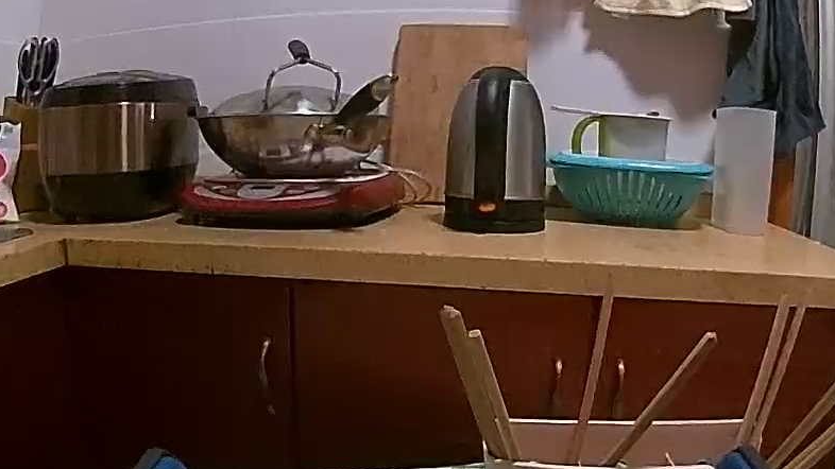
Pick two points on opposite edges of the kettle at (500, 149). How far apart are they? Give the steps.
Actual size ≈ 13.9 cm
Edges: (447, 148), (545, 150)
Apparent size = √((545 − 447)² + (150 − 148)²) = 98 px
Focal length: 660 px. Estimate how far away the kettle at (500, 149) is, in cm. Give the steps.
Distance from the camera = focal length × actual size / apparent size = 660 × 13.9 / 98 = 93.6 cm
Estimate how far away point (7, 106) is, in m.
1.012
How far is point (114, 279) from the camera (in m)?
0.812
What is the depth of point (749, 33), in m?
1.111
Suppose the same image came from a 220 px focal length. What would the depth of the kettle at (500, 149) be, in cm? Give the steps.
Distance from the camera = focal length × actual size / apparent size = 220 × 13.9 / 98 = 31.2 cm
